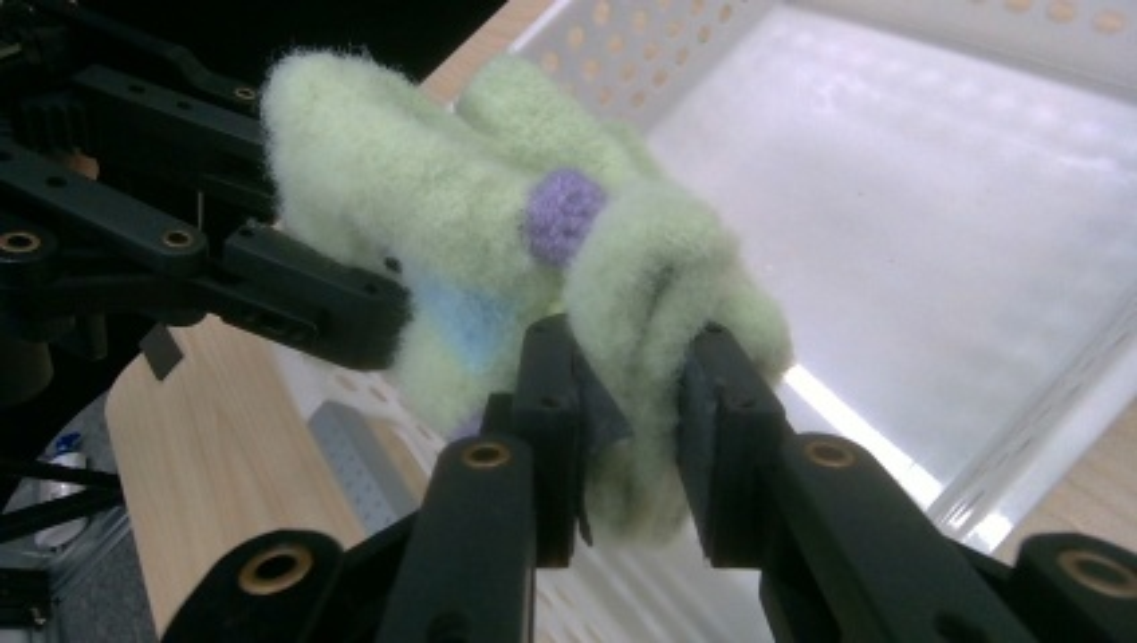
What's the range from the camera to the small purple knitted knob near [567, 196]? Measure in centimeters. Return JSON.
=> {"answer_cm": 8.8}
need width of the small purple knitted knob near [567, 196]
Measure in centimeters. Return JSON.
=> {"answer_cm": 1.1}
